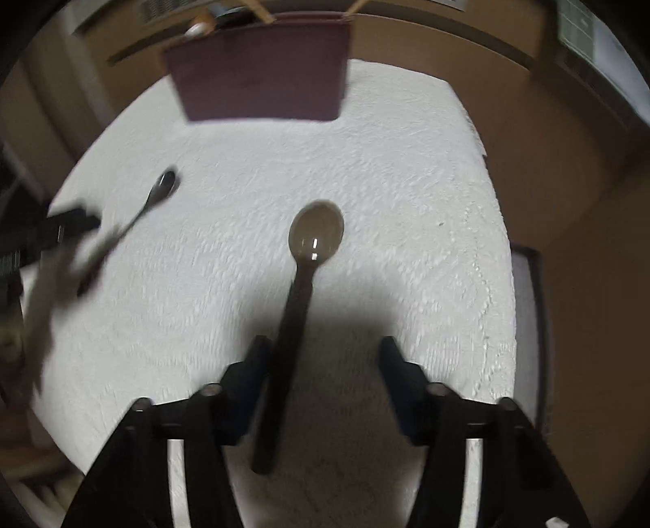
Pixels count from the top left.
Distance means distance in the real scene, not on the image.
The Euclidean distance from the spot at pixel <442, 395> to the spot at pixel <163, 428> measures 0.097 metres.
Of the spot at pixel <434, 309> and the spot at pixel <163, 428>, the lower depth value goes to the spot at pixel <163, 428>.
The spot at pixel <124, 349> lies at roughly 0.117 metres from the camera.
From the viewpoint of this photo, the spot at pixel <442, 395> is 0.070 metres away.
How much farther the spot at pixel <400, 149> is than the spot at pixel <261, 399> from the camera: 0.085 metres.
The camera depth at the spot at pixel <213, 222> is 0.159 metres.
